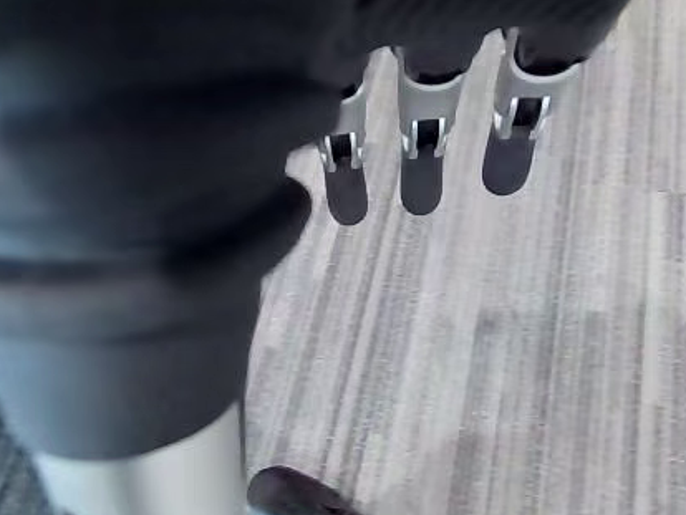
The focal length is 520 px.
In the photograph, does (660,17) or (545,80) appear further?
(660,17)

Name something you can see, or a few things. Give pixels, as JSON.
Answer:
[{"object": "floor", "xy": [637, 366]}]

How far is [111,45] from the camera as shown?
0.159ft

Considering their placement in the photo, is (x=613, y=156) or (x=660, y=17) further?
(x=660, y=17)

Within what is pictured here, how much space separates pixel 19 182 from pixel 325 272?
2.019 feet

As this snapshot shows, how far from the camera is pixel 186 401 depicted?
65 mm

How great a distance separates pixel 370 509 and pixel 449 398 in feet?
0.498

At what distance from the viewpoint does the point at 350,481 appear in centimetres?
56.6

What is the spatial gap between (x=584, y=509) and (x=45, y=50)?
0.647 m

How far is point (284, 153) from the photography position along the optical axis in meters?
0.070

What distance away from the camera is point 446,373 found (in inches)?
24.06

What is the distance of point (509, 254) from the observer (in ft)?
2.193

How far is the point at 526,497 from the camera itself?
558mm

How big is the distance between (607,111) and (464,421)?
1.532 feet

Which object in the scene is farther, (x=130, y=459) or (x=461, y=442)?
(x=461, y=442)

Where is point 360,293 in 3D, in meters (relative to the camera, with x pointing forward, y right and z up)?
(0.652, 0.021, -0.046)

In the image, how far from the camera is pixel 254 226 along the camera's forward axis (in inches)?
2.67

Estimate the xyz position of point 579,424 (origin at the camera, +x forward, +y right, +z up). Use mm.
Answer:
(587, 261, -187)
